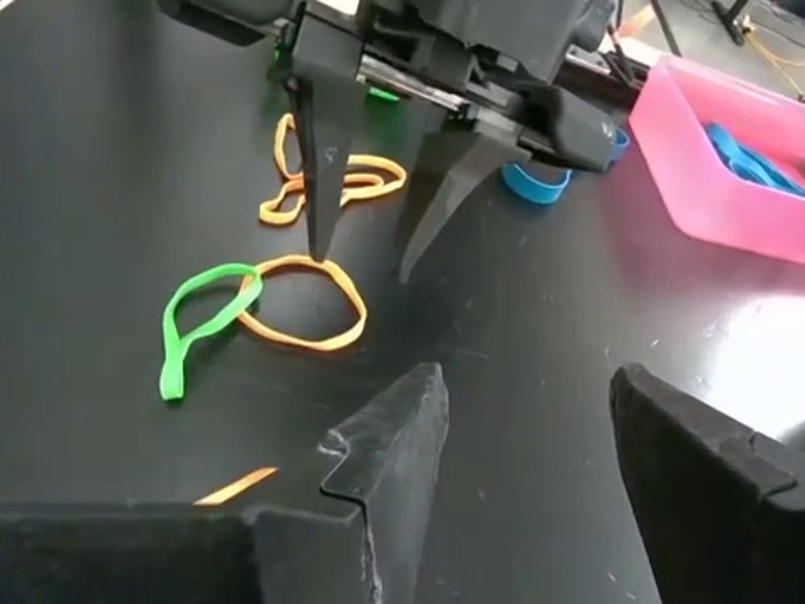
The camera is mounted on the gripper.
1. Can you confirm the pink basket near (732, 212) lies to the right of the end effector?
yes
2. Determine the axial distance between the fingertips and the pink basket. In meters, please.
0.324 m
